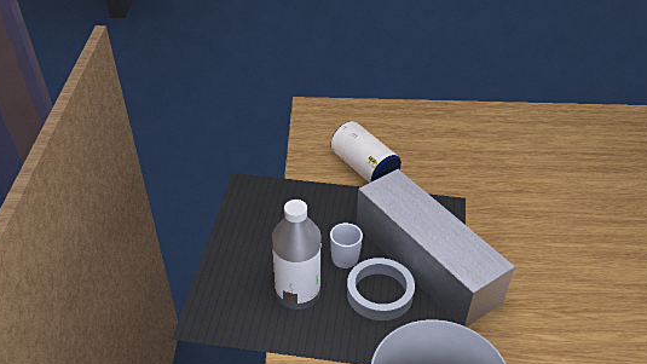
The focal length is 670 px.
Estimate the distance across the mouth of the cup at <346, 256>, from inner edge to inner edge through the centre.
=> Roughly 4.4cm.
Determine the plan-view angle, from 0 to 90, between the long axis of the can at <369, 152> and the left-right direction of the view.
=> Roughly 54°.
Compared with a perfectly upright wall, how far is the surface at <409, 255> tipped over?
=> Roughly 0°.
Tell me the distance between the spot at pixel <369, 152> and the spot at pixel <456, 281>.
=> Roughly 30.6cm.
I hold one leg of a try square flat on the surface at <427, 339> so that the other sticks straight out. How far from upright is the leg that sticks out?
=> Roughly 89°.
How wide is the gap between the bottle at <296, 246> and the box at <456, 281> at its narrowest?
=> Roughly 12.1cm.
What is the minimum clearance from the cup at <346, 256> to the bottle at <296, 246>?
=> Roughly 4.1cm.
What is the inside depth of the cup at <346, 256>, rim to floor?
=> Roughly 4.5cm.
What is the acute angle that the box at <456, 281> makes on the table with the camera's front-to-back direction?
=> Roughly 36°.
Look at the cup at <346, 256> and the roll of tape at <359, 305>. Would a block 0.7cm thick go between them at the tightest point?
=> Yes.
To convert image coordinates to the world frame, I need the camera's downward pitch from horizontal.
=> Roughly 43°.
